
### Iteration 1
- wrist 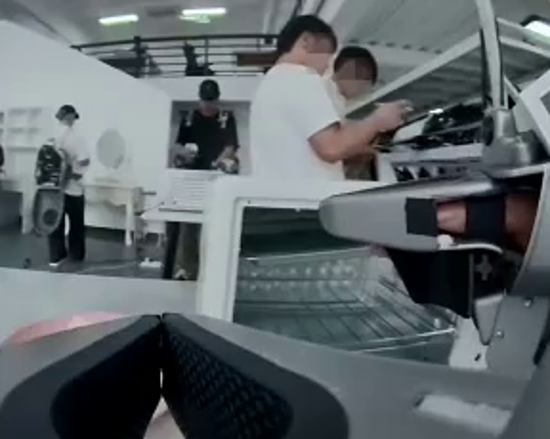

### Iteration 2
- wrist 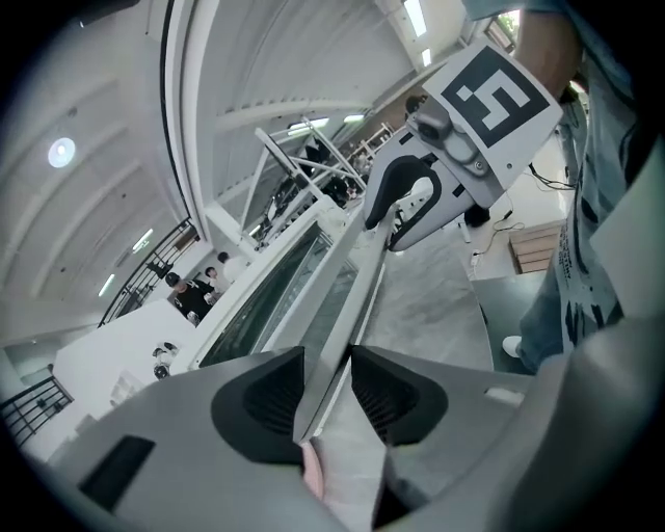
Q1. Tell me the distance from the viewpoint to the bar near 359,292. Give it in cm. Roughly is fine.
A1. Maybe 12 centimetres.

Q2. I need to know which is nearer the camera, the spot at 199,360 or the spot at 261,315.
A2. The spot at 199,360 is nearer the lens.

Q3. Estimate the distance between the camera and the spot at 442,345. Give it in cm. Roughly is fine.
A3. Somewhere near 20 centimetres.

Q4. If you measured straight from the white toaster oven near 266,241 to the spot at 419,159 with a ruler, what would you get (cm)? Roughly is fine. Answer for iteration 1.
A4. I'd say 153 centimetres.

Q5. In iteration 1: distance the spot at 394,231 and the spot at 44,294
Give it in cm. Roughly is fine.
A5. 65 centimetres or so.

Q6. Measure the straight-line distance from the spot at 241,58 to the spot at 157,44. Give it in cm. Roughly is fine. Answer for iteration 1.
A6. I'd say 168 centimetres.

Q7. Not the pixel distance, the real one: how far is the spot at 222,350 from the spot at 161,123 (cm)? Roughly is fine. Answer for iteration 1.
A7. Roughly 395 centimetres in a straight line.

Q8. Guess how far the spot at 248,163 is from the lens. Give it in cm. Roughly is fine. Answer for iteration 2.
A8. Maybe 263 centimetres.

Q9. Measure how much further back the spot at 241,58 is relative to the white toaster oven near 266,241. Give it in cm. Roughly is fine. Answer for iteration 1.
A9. Close to 460 centimetres.

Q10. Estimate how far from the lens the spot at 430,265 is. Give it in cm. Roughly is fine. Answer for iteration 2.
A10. 34 centimetres.

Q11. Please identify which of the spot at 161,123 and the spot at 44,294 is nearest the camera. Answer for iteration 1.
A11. It looks like the spot at 44,294 is nearer.

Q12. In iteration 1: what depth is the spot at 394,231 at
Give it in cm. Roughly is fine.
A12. 16 centimetres from the camera.

